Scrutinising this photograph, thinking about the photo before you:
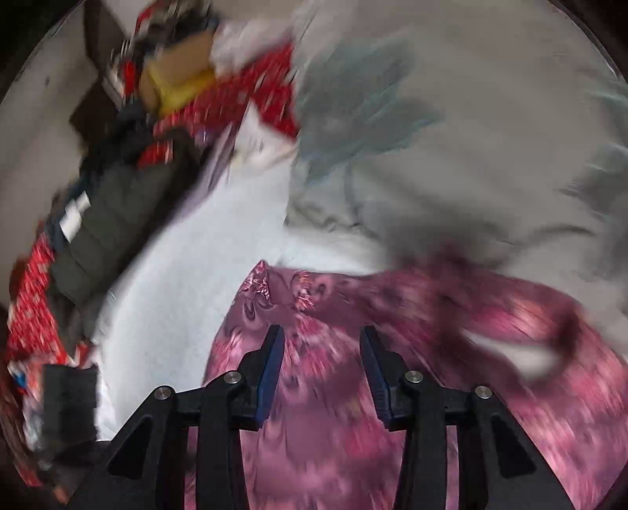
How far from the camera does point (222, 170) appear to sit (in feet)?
1.515

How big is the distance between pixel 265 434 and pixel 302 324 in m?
0.086

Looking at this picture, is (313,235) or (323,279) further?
(313,235)

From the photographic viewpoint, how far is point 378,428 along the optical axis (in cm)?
11.2

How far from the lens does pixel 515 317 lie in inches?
4.01

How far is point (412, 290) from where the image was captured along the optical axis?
14.1 centimetres

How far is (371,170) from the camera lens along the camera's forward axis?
16.6 centimetres

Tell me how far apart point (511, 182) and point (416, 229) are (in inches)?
3.03

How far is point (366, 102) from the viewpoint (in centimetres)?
14.3

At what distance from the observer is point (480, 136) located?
10.2 cm

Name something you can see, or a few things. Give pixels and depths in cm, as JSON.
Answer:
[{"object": "mattress", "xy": [176, 294], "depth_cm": 27.2}]

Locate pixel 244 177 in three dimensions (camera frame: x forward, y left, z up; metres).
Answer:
(0.401, 0.131, 0.161)

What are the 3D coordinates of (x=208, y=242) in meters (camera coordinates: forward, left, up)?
(0.316, 0.153, 0.034)

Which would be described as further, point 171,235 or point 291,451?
point 171,235

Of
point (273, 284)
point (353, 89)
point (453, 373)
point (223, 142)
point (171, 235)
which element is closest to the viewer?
point (453, 373)

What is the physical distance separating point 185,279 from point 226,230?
0.287ft

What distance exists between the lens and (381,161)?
0.157 metres

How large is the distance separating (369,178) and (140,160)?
53.2cm
